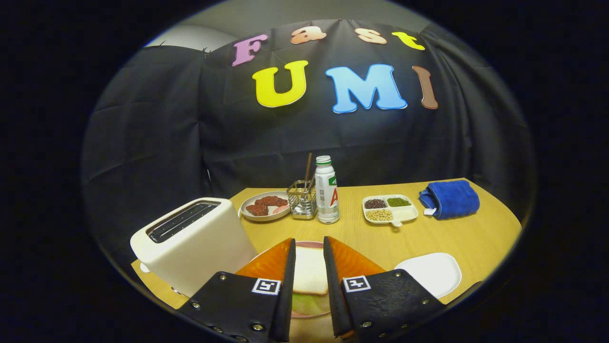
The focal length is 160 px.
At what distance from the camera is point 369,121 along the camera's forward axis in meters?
0.638

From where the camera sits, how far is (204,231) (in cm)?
18.0

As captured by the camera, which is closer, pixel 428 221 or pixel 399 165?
pixel 428 221

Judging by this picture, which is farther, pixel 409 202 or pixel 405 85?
pixel 405 85

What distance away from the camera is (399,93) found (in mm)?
551

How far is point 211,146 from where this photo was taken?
0.859m

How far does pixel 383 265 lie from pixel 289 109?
0.791m

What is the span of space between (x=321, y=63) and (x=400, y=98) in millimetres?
446

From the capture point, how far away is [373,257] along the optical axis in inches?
10.77

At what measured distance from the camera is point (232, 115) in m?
0.766

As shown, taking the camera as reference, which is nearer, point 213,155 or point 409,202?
point 409,202

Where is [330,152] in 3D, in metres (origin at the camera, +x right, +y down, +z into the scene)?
(0.104, -0.137, 0.726)

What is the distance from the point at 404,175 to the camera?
2.241 feet

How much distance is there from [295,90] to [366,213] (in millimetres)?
715

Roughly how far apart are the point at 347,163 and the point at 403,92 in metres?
0.518

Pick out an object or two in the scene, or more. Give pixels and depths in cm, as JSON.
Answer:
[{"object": "plate", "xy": [311, 244], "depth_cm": 30.7}]

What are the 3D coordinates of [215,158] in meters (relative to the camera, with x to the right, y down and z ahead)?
(-0.614, -0.142, 0.883)

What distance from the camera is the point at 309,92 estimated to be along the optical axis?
0.659m
